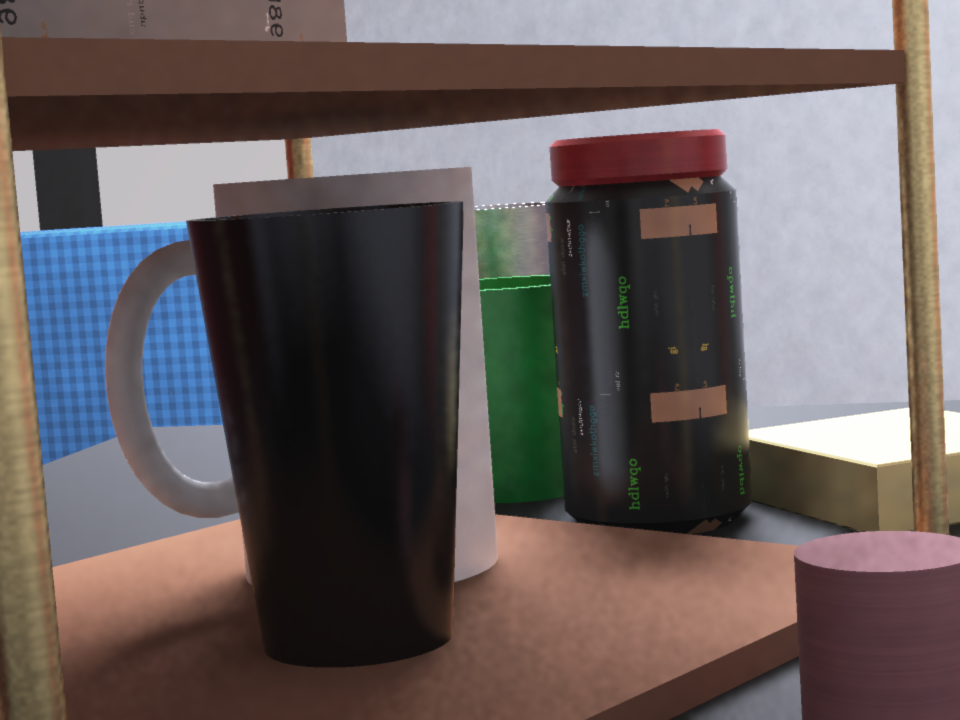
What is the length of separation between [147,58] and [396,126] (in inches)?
10.76

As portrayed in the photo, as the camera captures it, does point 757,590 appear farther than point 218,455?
No

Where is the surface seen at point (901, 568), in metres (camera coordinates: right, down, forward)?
(0.081, 0.040, 0.333)

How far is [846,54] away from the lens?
0.431 meters

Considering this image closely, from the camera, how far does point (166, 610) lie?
0.473 m

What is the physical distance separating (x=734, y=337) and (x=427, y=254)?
0.624 ft

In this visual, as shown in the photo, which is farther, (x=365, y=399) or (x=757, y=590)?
(x=757, y=590)

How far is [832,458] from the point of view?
55.8 cm

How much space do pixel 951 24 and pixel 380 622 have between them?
413.2 cm

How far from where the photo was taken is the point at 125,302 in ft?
1.537

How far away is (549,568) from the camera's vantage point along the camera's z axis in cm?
49.2

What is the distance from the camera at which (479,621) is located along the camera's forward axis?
439 mm

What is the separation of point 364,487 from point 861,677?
122 millimetres

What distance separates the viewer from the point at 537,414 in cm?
62.9

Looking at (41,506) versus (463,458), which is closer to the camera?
(41,506)

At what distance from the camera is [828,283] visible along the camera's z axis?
15.136 ft

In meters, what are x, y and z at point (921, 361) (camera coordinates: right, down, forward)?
(0.117, 0.000, 0.462)
